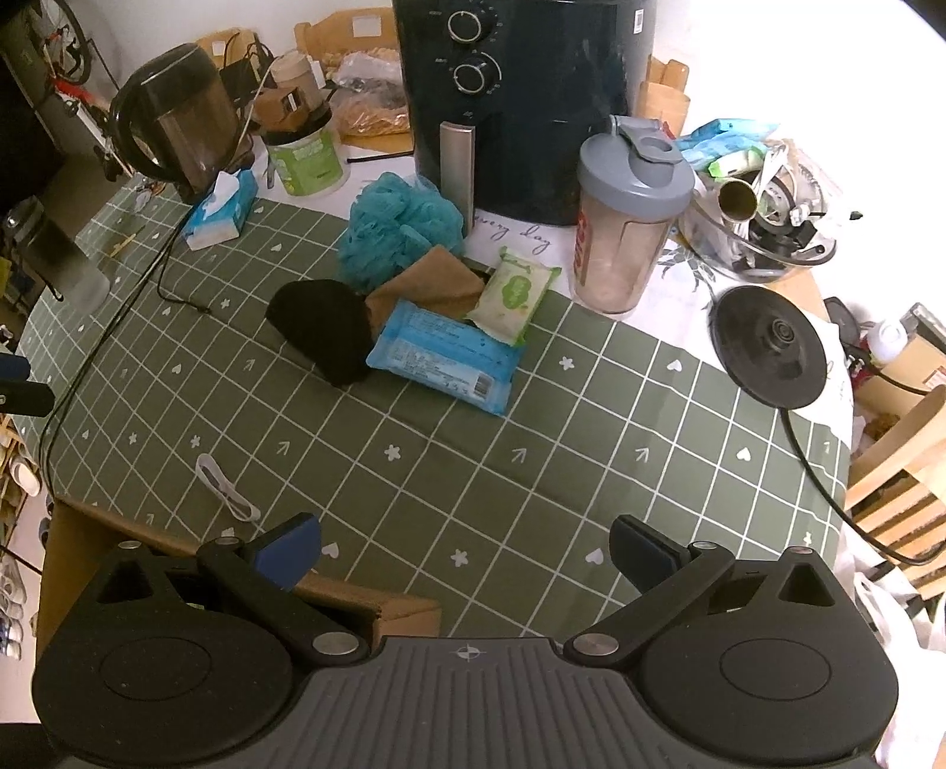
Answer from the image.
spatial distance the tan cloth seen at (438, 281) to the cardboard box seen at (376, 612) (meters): 0.29
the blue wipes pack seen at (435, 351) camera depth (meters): 0.37
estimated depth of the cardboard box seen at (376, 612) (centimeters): 17
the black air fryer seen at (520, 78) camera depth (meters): 0.29
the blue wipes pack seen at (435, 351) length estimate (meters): 0.12
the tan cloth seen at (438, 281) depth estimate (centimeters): 38
